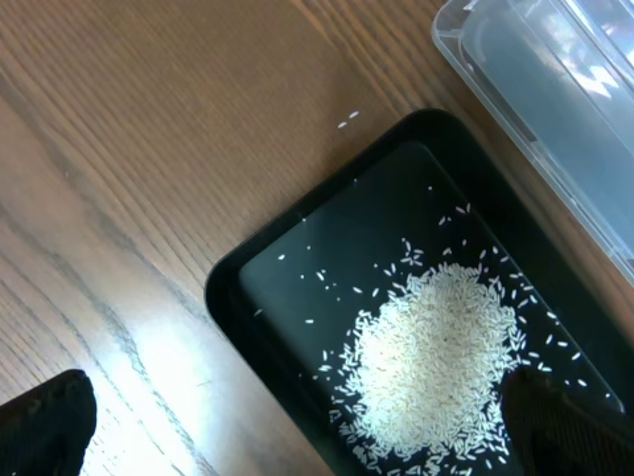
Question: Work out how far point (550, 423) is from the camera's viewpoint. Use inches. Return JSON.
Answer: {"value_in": 3.0}

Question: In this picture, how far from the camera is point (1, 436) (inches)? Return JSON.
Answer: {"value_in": 2.6}

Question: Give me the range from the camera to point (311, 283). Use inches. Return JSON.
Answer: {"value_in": 11.3}

